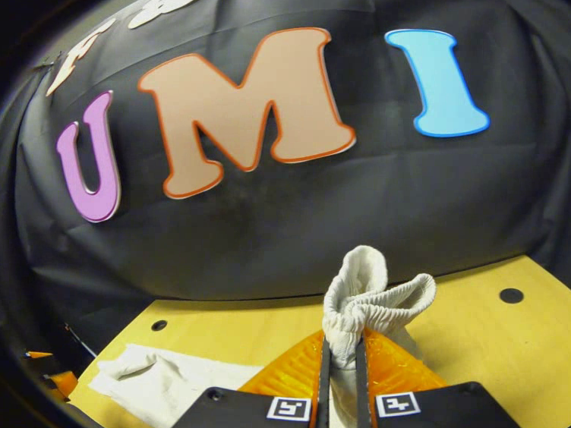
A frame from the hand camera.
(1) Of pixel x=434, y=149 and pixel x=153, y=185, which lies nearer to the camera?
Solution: pixel x=434, y=149
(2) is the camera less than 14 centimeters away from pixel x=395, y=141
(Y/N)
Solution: N
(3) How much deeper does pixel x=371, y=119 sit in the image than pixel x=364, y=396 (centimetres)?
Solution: 22.1 centimeters
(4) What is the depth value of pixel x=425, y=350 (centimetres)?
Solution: 20.4 centimeters
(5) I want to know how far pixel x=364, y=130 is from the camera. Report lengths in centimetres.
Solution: 28.6 centimeters
